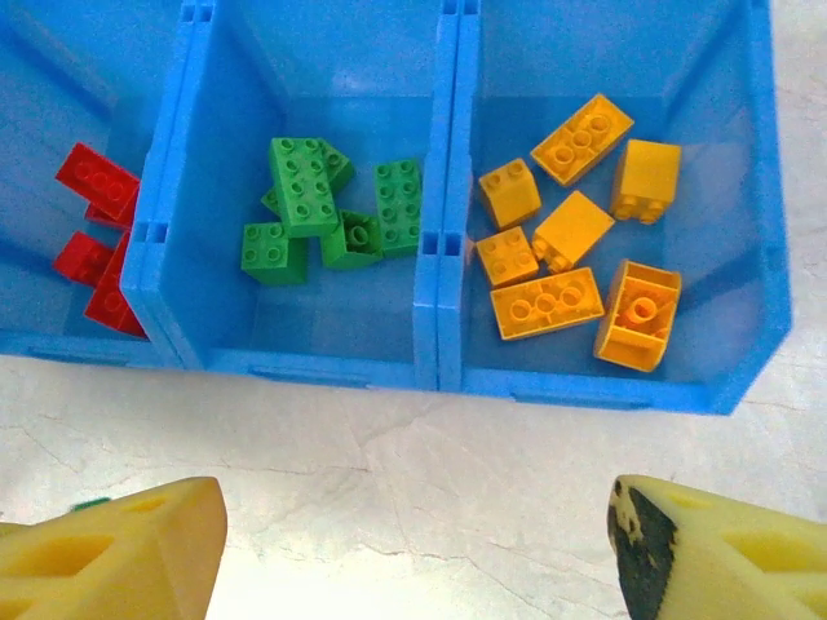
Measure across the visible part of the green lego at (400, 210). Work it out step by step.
Real size ≈ 6.7 cm
Edges: (395, 161), (405, 255)
Size in pixels = √((405 − 395)² + (255 − 161)²) = 95 px
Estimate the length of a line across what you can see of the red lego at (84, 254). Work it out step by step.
Real size ≈ 3.2 cm
Edges: (72, 279), (93, 239)
Size in pixels = √((93 − 72)² + (279 − 239)²) = 45 px
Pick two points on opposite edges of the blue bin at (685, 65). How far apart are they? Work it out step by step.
Real size ≈ 15.1 cm
Edges: (446, 206), (781, 206)
Size in pixels = 781 − 446 = 335 px
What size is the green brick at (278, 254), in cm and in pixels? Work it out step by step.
Real size ≈ 4.4 cm
Edges: (242, 254), (306, 254)
Size in pixels = 306 − 242 = 64 px
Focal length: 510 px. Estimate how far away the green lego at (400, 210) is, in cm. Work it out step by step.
Depth = focal length × real size / size in pixels = 510 × 6.7 / 95 = 36.0 cm
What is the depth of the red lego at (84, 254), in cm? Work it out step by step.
Depth = focal length × real size / size in pixels = 510 × 3.2 / 45 = 36.3 cm
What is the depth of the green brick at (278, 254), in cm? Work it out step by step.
Depth = focal length × real size / size in pixels = 510 × 4.4 / 64 = 35.1 cm
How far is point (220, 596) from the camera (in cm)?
32.8
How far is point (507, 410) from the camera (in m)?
0.330
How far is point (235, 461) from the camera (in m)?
0.346
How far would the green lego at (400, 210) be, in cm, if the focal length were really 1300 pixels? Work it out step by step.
Depth = focal length × real size / size in pixels = 1300 × 6.7 / 95 = 91.7 cm
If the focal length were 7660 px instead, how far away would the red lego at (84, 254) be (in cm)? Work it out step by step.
Depth = focal length × real size / size in pixels = 7660 × 3.2 / 45 = 544.7 cm
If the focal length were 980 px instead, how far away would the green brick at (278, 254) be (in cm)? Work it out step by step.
Depth = focal length × real size / size in pixels = 980 × 4.4 / 64 = 67.4 cm
